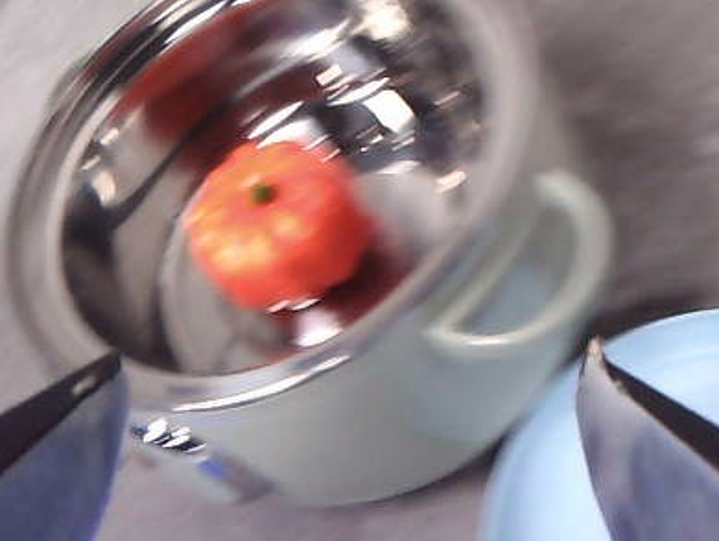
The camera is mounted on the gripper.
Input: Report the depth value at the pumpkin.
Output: 35.1 centimeters
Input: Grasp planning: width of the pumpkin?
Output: 7.7 centimeters
